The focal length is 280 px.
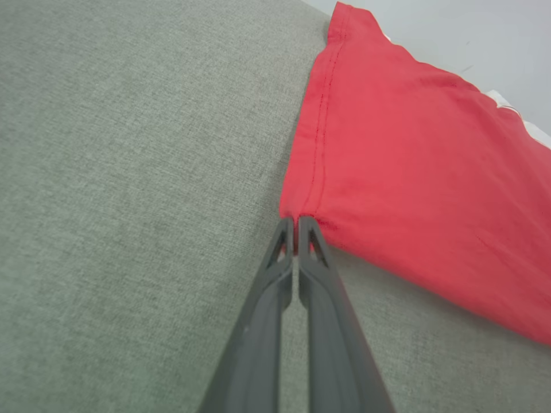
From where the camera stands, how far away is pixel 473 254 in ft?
0.557

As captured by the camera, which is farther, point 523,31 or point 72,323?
point 523,31

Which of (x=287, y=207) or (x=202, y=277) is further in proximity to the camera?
(x=287, y=207)

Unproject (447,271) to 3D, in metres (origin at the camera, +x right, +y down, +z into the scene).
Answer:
(0.103, 0.039, 0.157)

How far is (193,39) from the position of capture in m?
0.201

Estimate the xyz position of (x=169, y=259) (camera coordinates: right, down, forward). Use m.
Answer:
(-0.046, 0.023, 0.123)

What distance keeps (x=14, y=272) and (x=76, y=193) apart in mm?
38

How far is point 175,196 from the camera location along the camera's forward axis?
0.136 metres

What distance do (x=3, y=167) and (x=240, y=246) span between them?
10.7 cm

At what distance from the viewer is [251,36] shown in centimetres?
22.8

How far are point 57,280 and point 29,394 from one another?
39 millimetres

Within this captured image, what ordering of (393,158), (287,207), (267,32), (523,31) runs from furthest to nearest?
(523,31) > (267,32) > (393,158) > (287,207)

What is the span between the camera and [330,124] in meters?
0.196

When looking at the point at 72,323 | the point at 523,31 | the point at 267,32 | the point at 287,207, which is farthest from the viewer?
the point at 523,31

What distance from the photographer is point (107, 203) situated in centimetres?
12.6

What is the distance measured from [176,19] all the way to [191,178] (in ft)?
0.476

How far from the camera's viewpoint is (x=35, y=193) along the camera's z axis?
119mm

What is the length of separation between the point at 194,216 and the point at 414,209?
133 mm

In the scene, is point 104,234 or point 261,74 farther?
point 261,74

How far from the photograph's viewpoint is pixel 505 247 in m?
0.184

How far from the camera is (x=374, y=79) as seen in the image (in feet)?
0.786

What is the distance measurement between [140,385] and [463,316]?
0.172 m

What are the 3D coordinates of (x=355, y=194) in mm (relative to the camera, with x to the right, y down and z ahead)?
(49, -8, 166)
